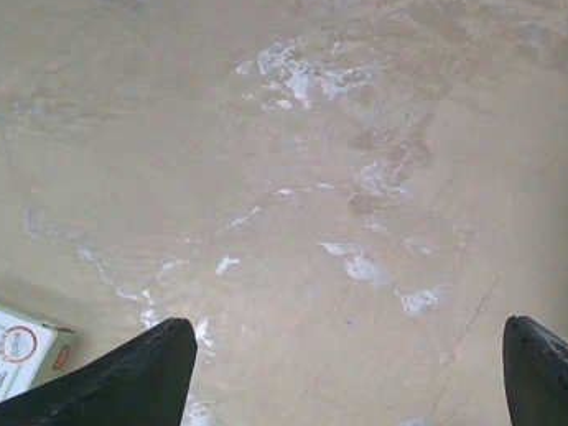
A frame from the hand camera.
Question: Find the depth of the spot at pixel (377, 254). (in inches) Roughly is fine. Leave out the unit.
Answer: 14

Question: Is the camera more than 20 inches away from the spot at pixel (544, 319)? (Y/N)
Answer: N

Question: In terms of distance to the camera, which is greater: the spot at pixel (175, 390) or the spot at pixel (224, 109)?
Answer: spot at pixel (224, 109)

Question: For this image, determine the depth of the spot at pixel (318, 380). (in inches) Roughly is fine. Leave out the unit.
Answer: 13

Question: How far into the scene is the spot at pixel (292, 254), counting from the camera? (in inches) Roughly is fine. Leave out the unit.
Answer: 14

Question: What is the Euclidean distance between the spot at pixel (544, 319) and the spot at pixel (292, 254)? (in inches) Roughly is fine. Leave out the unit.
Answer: 6

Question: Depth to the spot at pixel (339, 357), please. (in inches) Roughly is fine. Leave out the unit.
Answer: 13

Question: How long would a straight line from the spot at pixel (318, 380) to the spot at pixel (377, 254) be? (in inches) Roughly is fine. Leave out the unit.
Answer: 3

